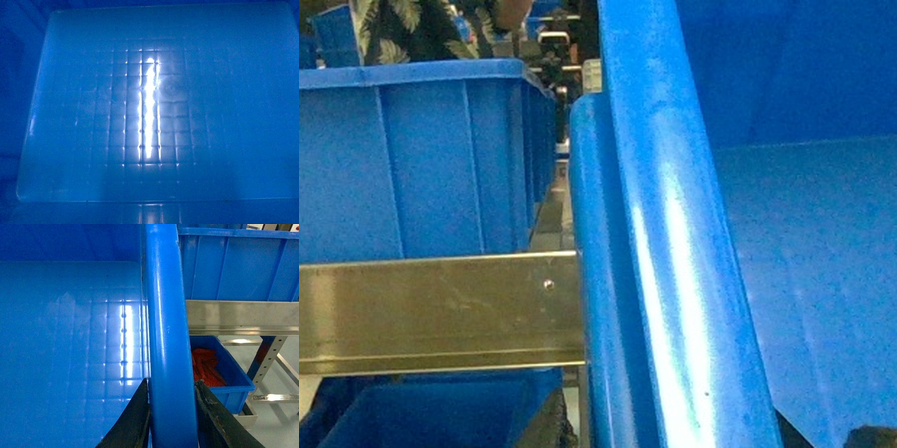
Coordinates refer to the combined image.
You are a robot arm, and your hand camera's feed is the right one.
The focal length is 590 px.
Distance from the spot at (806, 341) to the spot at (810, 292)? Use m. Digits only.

0.025

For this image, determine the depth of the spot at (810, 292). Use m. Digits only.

0.261

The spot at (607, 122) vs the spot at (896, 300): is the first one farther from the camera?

No.

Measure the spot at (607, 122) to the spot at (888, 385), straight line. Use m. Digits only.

0.195

